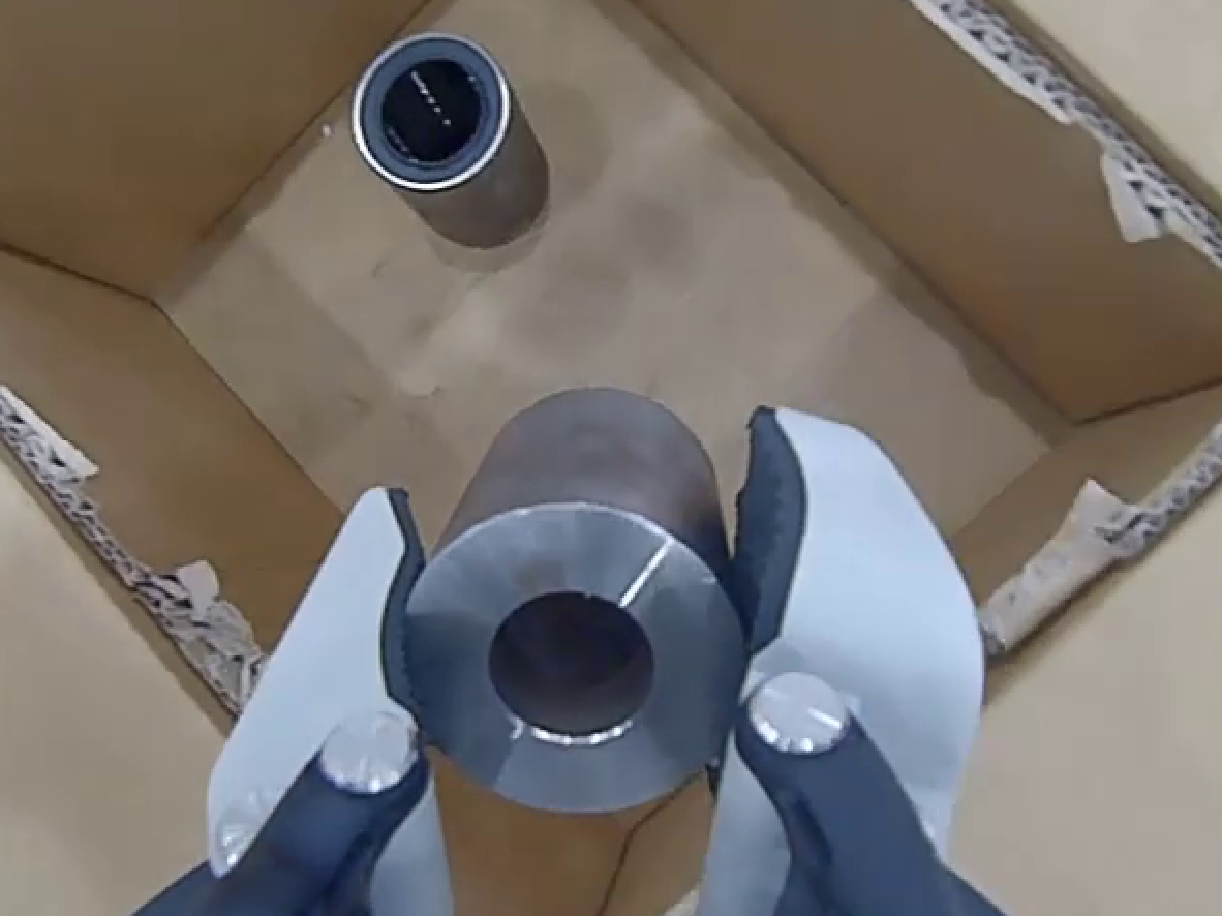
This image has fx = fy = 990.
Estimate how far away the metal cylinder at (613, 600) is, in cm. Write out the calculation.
Real span ≈ 3.2 cm
Edges: (410, 600), (728, 600)
Span in the image = 728 - 410 = 318 px
Depth = focal length * real span / span in the image = 990 * 3.2 / 318 = 10.0 cm
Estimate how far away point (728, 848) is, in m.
0.088
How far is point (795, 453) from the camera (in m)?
0.105
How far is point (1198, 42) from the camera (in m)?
0.194
